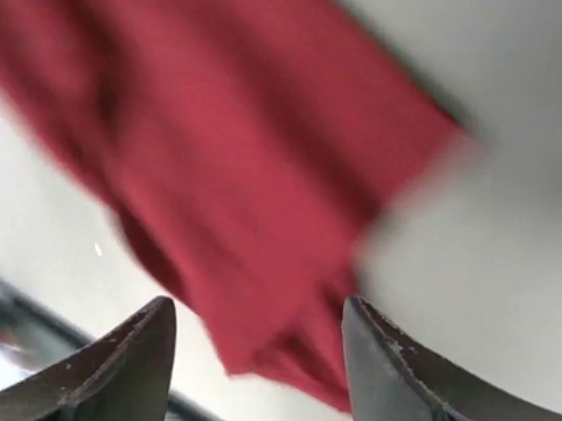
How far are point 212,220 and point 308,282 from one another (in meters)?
0.048

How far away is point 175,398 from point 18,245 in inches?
7.69

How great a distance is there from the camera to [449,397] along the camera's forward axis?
0.080 metres

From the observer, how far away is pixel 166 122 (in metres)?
0.214

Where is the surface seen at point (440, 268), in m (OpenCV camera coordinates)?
(0.055, 0.020, 0.185)

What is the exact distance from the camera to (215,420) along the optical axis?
379 millimetres

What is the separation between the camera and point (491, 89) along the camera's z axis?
14.5 centimetres

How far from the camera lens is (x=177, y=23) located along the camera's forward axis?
189 mm

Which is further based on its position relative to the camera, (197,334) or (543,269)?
(197,334)

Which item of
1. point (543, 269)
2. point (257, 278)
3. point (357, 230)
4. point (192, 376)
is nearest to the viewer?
point (543, 269)

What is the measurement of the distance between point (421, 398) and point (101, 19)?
182 millimetres

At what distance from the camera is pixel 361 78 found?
0.165 metres

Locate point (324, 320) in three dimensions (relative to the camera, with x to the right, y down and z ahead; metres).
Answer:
(0.018, 0.044, 0.214)

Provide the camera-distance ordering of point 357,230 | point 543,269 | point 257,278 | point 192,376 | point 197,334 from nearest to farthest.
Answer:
point 543,269 < point 357,230 < point 257,278 < point 197,334 < point 192,376

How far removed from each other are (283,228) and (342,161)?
3.9 cm

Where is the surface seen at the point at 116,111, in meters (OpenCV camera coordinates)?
(-0.068, -0.041, 0.222)

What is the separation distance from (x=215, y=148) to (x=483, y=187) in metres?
0.099

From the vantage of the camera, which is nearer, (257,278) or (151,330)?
(151,330)

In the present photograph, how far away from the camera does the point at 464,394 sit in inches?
3.21

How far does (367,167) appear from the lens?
0.580 feet

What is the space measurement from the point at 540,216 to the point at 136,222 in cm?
16.8

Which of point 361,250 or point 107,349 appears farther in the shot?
point 361,250

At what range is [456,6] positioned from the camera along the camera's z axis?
0.140 meters
